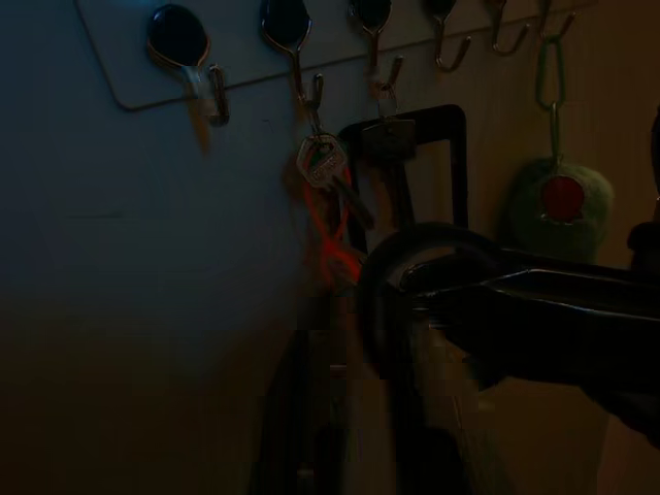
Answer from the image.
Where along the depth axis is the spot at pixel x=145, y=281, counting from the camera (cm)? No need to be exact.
I'd estimate 17 cm.

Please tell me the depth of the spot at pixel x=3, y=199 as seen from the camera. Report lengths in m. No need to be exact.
It's 0.14 m away.

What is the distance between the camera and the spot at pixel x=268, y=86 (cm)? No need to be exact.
Depth: 17 cm.

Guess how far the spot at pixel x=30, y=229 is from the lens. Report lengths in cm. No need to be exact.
About 15 cm.

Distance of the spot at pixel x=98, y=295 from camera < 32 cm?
yep

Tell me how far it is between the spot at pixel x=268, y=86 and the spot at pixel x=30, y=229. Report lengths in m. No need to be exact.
The distance is about 0.10 m.

